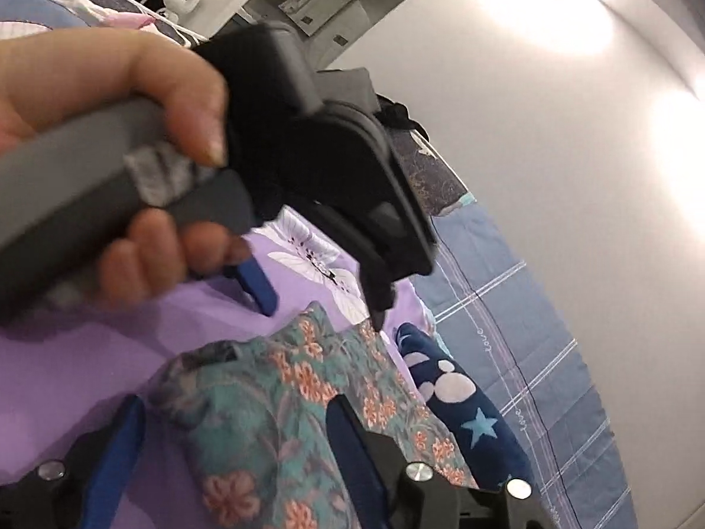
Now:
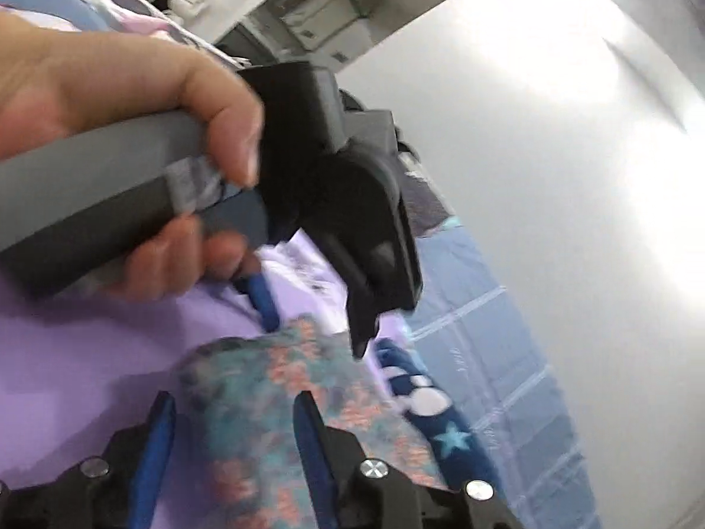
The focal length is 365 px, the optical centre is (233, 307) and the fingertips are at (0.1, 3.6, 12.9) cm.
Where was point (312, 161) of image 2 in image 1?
[286, 128]
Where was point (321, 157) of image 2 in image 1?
[295, 122]
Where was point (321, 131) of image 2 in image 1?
[290, 95]
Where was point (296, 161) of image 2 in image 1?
[269, 132]
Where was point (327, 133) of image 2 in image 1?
[297, 96]
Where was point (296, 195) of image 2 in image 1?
[275, 168]
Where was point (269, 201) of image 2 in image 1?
[248, 180]
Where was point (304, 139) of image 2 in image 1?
[274, 107]
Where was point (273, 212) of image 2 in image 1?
[254, 191]
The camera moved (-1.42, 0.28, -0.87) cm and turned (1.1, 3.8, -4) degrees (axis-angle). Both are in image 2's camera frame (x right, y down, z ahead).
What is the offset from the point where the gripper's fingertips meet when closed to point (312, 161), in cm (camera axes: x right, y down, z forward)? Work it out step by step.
Same point in image 1: (286, 128)
Lens distortion: significant, but it mostly cancels in the depth
With the camera's turn undone = (286, 128) rotated by (-1.1, -3.8, 4) degrees = (273, 141)
Parallax in x = 273 − 312 = -39 px
Pixels from centre = 273 − 233 = 40 px
Depth = (focal length × move right − pixels from centre × move ahead) ÷ parallax = (365 × (-1.42) − 40 × (-0.87)) ÷ (-39) = (-518.3 − (-34.8)) ÷ (-39) = -483.5 ÷ (-39) = 12.4 cm
Right of the camera ≈ 2.9 cm
Down from the camera ≈ -5.4 cm
From the fingertips = (right, down, depth) − fingertips = (2.9, -5.4, 12.4) − (0.1, 3.6, 12.9) = (2.8, -9.0, -0.5) cm
Between the fingers? no
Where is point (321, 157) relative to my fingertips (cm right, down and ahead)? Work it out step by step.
Same point in image 1: (295, 122)
Lens distortion: significant, but it mostly cancels in the depth
With the camera's turn undone = (295, 122) rotated by (-1.1, -3.8, 4) degrees = (282, 136)
Parallax in x = 282 − 321 = -39 px
Pixels from centre = 282 − 233 = 49 px
Depth = (focal length × move right − pixels from centre × move ahead) ÷ parallax = (365 × (-1.42) − 49 × (-0.87)) ÷ (-39) = (-518.3 − (-42.63)) ÷ (-39) = -475.67 ÷ (-39) = 12.2 cm
Right of the camera ≈ 3.2 cm
Down from the camera ≈ -5.4 cm
From the fingertips = (right, down, depth) − fingertips = (3.2, -5.4, 12.2) − (0.1, 3.6, 12.9) = (3.1, -9.0, -0.7) cm
Between the fingers? no
